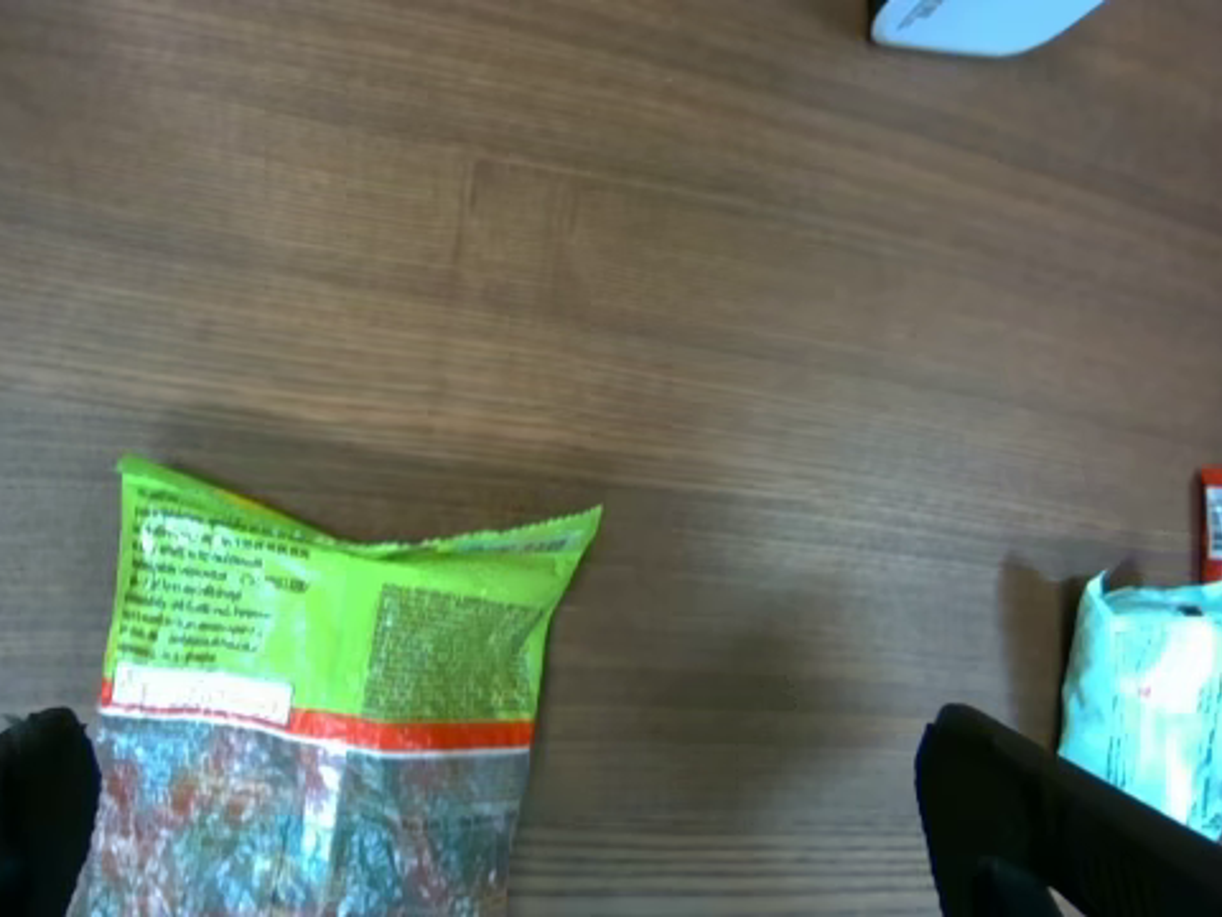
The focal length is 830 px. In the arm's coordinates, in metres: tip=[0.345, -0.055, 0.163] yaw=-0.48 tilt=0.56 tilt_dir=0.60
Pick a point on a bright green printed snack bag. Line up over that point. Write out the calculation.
Bright green printed snack bag: at (324, 663)
Spot straight below the gripper: (362, 594)
Offset right in the picture ≈ -0.010 m
Offset up in the picture ≈ -0.019 m
Picture right, in the arm's axes = (cos(yaw), sin(yaw)) = (cos(-0.48), sin(-0.48)) = (0.887, -0.462)
Picture up, in the arm's axes = (-sin(yaw), cos(yaw)) = (0.462, 0.887)
Move = offset right × picture right + offset up × picture up = -0.010 × (0.887, -0.462) + (-0.019) × (0.462, 0.887) = (-0.018, -0.012) m
Target = tip + move = (0.345, -0.055) + (-0.018, -0.012) = (0.327, -0.067) m
Length of the move = √((-0.018)² + (-0.012)²) = 0.022 m
Already lined up (within 0.02 m)? 0.022 ≥ 0.02, so no
